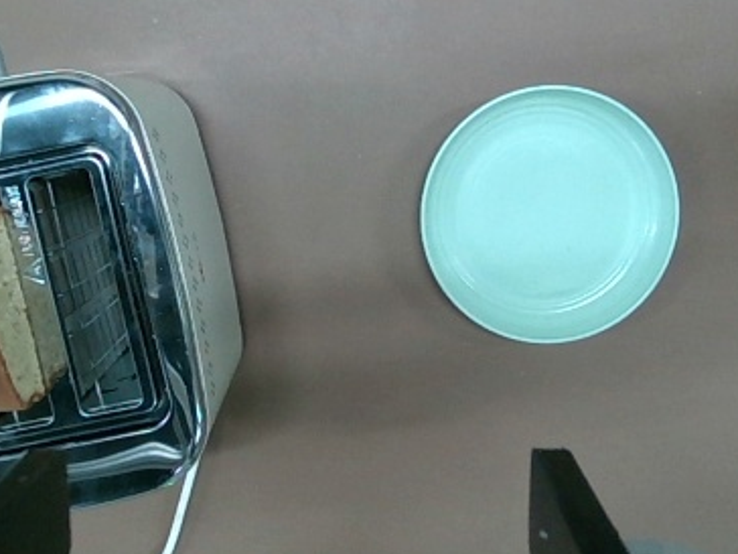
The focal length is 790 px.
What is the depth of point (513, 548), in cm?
64.4
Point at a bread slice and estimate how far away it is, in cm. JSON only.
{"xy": [9, 327], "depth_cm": 40.5}
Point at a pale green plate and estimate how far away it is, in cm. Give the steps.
Position in the image: (550, 199)
Edge pixels: (420, 214), (678, 214)
Apparent size = 678 − 420 = 258 px
Physical size ≈ 19.8 cm
Distance from the camera = focal length × physical size ÷ apparent size = 790 × 19.8 ÷ 258 = 60.6 cm
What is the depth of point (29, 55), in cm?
60.3
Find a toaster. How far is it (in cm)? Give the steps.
Position in the image: (94, 165)
Edge pixels: (19, 76), (121, 496)
Apparent size = √((121 − 19)² + (496 − 76)²) = 432 px
Physical size ≈ 24.3 cm
Distance from the camera = focal length × physical size ÷ apparent size = 790 × 24.3 ÷ 432 = 44.4 cm
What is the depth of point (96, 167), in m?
0.431
